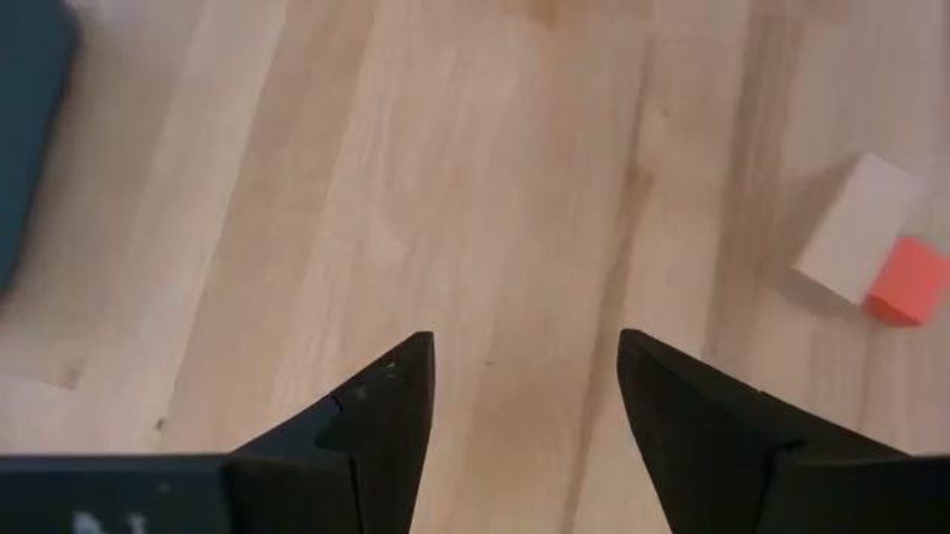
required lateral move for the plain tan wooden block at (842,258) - right
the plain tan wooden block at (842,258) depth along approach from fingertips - 3.2 inches
